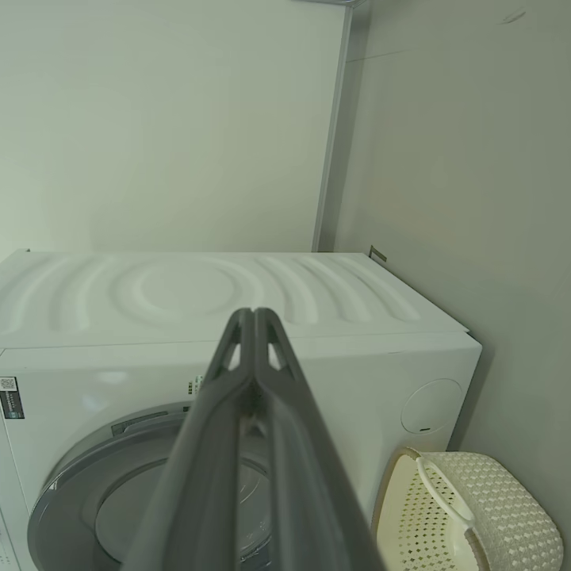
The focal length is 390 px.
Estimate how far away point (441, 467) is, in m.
0.531
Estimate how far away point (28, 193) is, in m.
0.983
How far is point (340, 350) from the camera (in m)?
0.546
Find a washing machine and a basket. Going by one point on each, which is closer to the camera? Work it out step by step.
Washing machine: at (51, 371), depth ≈ 51.8 cm
Basket: at (467, 506), depth ≈ 47.1 cm
Comparison: 47.1 < 51.8
Answer: basket
